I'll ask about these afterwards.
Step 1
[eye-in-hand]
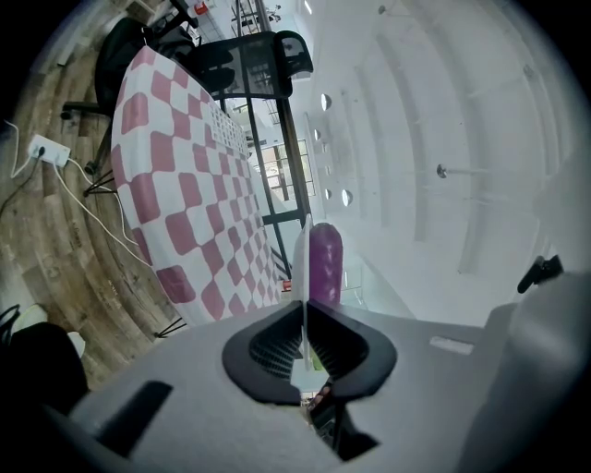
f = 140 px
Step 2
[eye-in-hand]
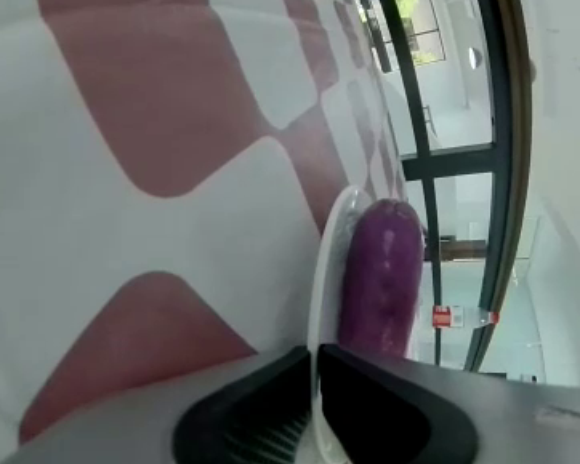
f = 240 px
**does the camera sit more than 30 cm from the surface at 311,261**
no

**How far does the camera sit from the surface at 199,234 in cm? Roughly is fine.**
7

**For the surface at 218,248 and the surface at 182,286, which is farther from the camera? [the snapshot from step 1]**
surface at 218,248

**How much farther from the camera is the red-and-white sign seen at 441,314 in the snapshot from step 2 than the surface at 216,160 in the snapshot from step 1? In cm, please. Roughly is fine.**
20

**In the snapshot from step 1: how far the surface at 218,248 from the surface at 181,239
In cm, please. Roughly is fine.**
13

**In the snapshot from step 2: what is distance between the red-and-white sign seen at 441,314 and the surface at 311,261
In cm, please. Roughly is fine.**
68

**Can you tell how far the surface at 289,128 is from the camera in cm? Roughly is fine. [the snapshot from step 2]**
12

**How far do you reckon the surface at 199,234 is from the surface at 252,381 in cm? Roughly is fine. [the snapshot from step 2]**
5

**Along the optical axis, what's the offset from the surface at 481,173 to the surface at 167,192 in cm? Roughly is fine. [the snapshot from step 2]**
-42

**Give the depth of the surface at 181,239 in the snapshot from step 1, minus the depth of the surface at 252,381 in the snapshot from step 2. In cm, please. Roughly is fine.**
17

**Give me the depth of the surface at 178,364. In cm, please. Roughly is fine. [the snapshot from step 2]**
6

